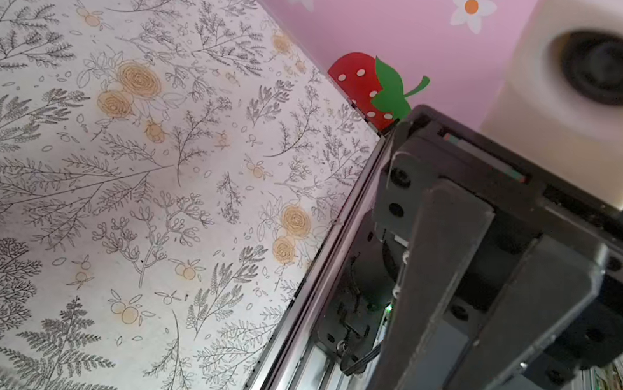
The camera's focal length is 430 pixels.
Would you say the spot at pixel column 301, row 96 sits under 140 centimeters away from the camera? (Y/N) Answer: Y.
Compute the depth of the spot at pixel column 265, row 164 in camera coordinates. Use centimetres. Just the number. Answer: 49.7
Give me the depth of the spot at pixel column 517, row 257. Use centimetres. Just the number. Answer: 12.8
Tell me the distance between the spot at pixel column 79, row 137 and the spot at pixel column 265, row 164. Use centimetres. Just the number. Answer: 17.4
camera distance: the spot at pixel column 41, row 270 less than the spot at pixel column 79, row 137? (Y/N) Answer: Y.
